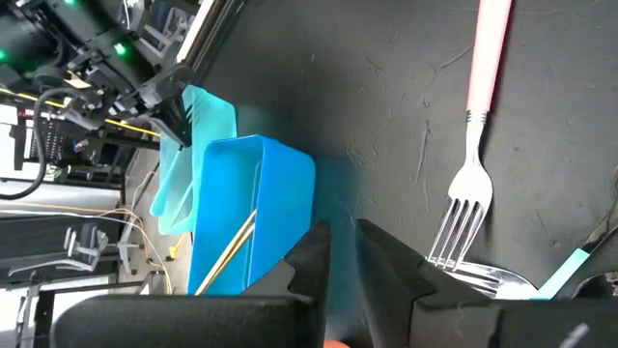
tcp to the light-blue handle @ (x=570, y=274) along the approach axis, how far
It's 3.0 cm.

Exercise: find the lateral displacement from the fingertips to the light-blue handle @ (x=570, y=274).
Best guess: 11.6 cm to the right.

vertical distance from gripper axis to the light-blue handle @ (x=570, y=274) (tool frame)?
Offset is 4.1 cm down.

